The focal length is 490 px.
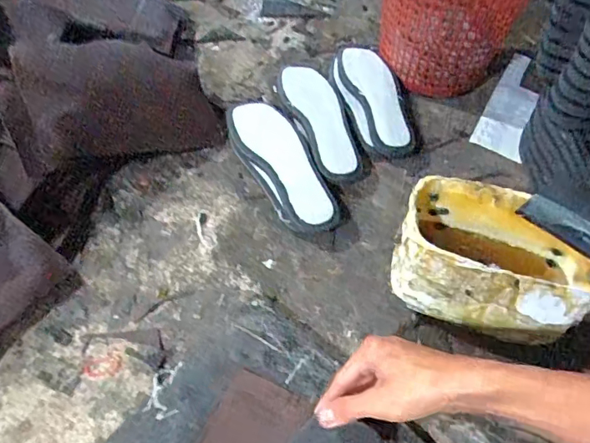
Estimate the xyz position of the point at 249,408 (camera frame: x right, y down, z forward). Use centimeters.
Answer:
(-4.5, 18.4, 48.5)

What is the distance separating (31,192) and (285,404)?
1.236 feet

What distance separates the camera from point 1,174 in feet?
1.817

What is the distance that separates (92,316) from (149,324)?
0.212 ft

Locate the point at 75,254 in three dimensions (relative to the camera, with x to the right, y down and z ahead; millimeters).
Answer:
(-257, 39, 578)

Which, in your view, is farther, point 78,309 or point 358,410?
point 78,309

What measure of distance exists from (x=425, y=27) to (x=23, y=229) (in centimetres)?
61.2

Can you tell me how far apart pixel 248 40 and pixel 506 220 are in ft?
1.901

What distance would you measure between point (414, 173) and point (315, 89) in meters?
0.205

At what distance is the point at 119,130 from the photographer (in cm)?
67.7

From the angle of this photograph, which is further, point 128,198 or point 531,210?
point 128,198

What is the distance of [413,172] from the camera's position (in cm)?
71.8

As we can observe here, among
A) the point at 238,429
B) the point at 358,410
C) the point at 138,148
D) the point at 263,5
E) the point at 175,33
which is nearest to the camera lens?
the point at 358,410

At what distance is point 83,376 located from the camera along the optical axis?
0.508 meters

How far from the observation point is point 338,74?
805mm

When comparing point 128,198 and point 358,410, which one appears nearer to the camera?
point 358,410

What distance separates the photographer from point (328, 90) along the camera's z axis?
780 mm

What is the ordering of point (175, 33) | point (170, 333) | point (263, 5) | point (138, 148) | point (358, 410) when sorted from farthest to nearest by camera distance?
1. point (263, 5)
2. point (175, 33)
3. point (138, 148)
4. point (170, 333)
5. point (358, 410)

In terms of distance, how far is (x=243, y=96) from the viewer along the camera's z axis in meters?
0.800

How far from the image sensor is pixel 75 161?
62.6 centimetres

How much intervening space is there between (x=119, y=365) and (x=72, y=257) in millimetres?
143

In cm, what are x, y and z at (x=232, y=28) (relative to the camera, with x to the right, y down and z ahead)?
(-11.7, -36.2, 92.8)

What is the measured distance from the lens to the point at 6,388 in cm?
49.7
